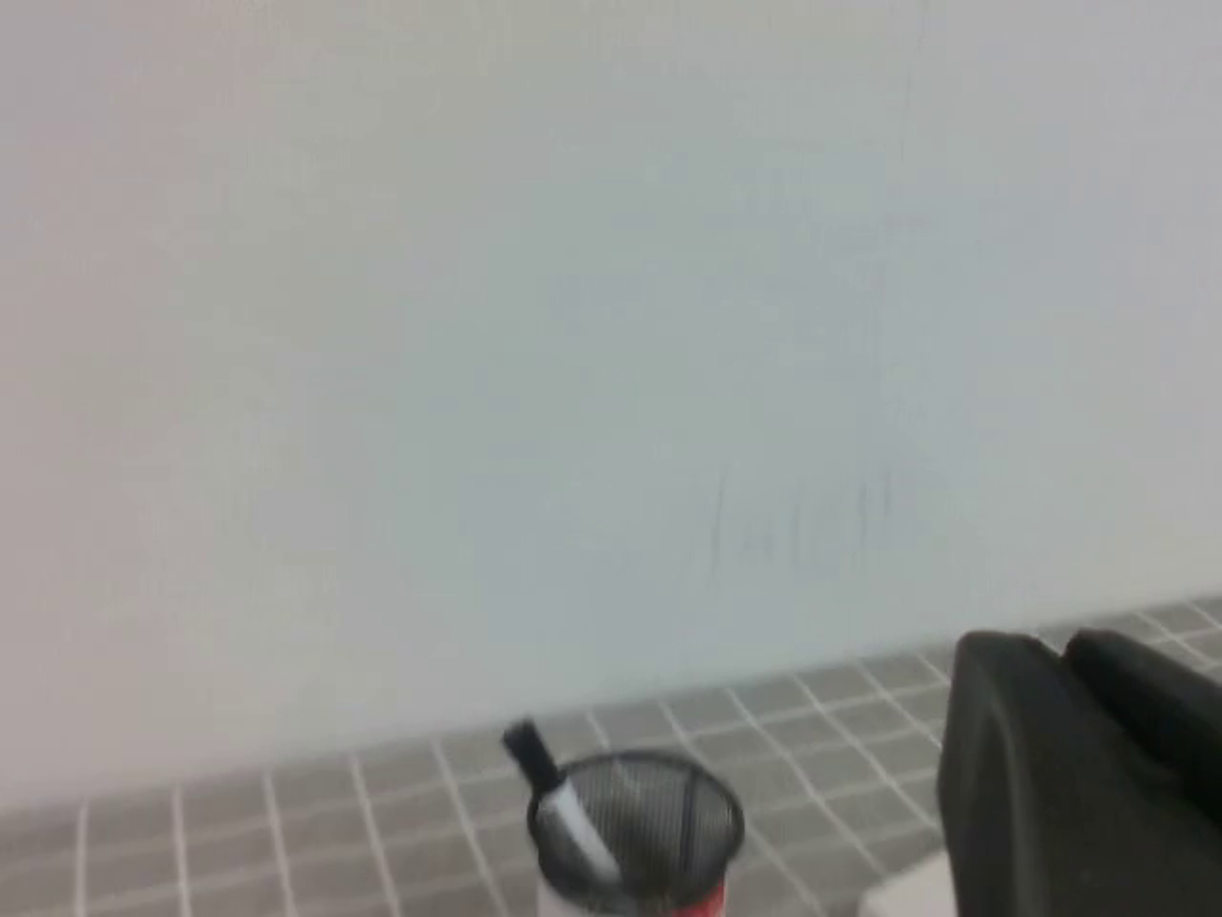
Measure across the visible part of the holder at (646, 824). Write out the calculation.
Physical size ≈ 8.9 cm
Edge pixels: (531, 833), (741, 833)
Apparent size = 741 − 531 = 210 px
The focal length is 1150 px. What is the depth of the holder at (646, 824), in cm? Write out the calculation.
Depth = focal length × physical size / apparent size = 1150 × 8.9 / 210 = 48.7 cm
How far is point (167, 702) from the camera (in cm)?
64.2
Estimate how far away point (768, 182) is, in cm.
62.8
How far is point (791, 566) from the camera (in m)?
0.75
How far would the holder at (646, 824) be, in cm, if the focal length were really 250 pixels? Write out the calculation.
Depth = focal length × physical size / apparent size = 250 × 8.9 / 210 = 10.6 cm
